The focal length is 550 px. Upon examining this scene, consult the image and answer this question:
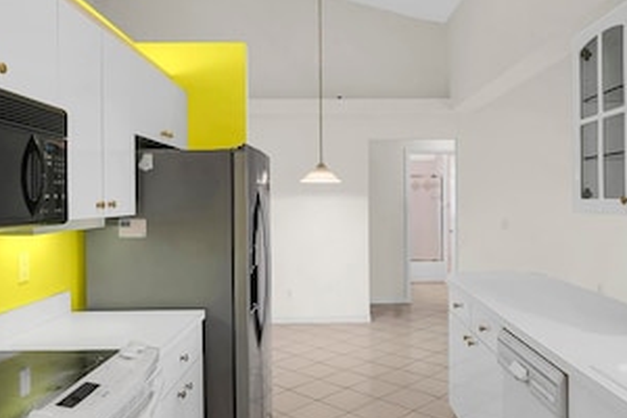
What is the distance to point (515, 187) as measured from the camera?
4.90 m

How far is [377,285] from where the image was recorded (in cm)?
708

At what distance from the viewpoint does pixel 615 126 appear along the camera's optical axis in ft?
6.43

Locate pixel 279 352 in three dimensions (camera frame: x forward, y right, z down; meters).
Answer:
(5.05, -0.30, 1.29)

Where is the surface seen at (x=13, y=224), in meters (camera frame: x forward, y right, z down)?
(1.52, -0.79, 0.04)

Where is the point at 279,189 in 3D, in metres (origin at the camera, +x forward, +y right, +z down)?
(6.14, -0.36, -0.22)

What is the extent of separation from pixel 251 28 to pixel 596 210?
472cm

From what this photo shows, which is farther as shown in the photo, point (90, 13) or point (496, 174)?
point (496, 174)

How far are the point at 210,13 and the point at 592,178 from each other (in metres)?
4.89

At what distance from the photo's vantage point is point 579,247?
4.12 metres

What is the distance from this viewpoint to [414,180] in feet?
29.2

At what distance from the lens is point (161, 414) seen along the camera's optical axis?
6.51ft

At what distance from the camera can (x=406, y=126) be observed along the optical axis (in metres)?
6.08

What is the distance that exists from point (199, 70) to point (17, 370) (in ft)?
7.75

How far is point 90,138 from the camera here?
6.99 feet

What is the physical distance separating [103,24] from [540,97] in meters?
3.40

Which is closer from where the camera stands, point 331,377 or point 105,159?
point 105,159

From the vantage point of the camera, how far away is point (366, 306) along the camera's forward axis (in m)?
6.16

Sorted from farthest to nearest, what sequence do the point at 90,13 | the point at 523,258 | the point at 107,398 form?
the point at 523,258
the point at 90,13
the point at 107,398

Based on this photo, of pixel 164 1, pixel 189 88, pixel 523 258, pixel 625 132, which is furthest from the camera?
pixel 164 1

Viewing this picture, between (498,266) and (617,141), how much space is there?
140 inches

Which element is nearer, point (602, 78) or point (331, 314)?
point (602, 78)

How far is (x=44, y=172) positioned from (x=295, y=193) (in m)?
4.51
